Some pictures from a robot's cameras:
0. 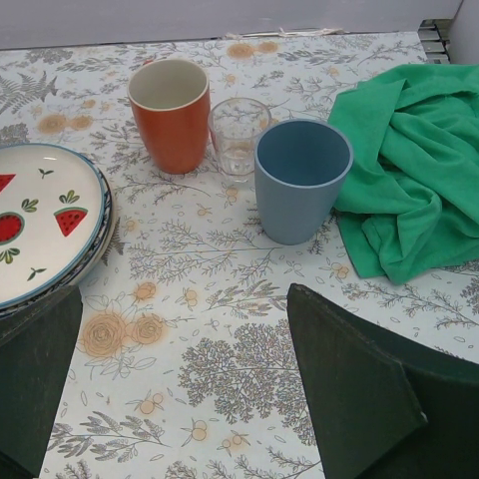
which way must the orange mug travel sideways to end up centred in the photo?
Right
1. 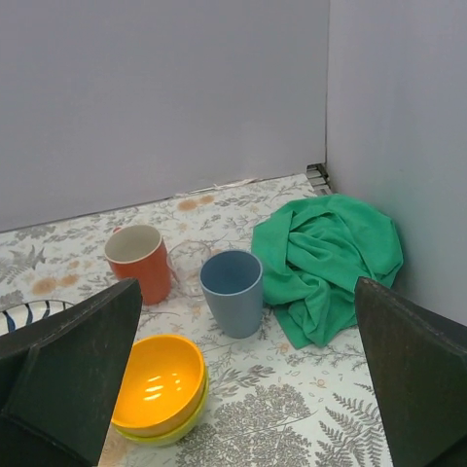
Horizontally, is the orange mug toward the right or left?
Left
